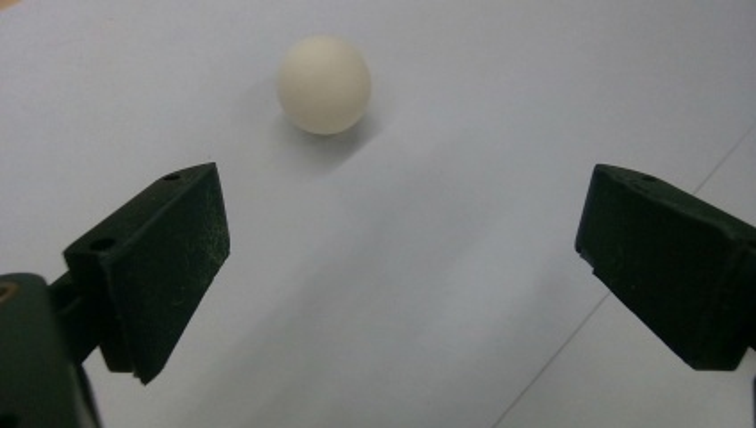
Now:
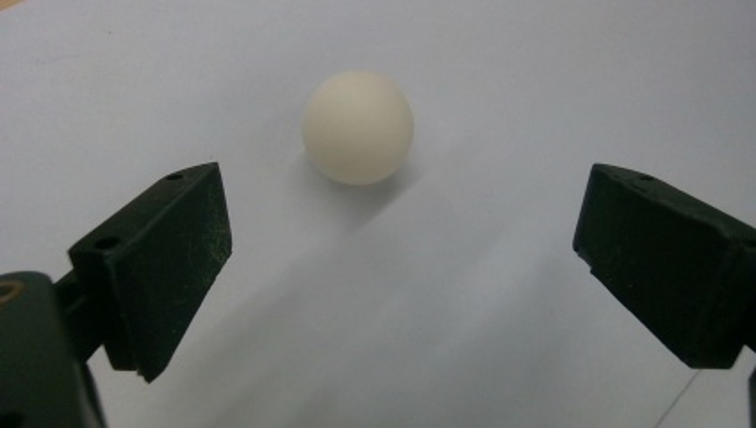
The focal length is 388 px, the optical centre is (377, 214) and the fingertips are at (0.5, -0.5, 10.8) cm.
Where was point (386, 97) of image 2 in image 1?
[344, 54]
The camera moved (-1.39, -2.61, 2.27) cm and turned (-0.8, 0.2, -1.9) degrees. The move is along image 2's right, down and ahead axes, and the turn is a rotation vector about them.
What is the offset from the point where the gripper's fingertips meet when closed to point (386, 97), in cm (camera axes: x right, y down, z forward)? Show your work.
In image 1: (344, 54)
Lens distortion: small
Without the rotation = (344, 54) rotated by (0.8, -0.2, 1.9) degrees = (348, 47)
Disparity in y = 47 - 97 = -50 px
Pixels from centre = 47 - 214 = -167 px
Depth = (focal length * move down - pixels from centre * move ahead) / disparity = (388 * (-2.61) - (-167) * 2.27) / (-50) = (-1012.68 - (-379.09)) / (-50) = -633.59 / (-50) = 12.7 cm
Right of the camera = (x - centre x) * depth / focal length = (386 - 377) * 12.7 / 388 = 0.3 cm
Down from the camera = (y - centre y) * depth / focal length = (97 - 214) * 12.7 / 388 = -3.8 cm
From the fingertips = (right, down, depth) - fingertips = (0.3, -3.8, 12.7) - (0.5, -0.5, 10.8) = (-0.2, -3.3, 1.9) cm
Would the fingertips close on that exact spot? no
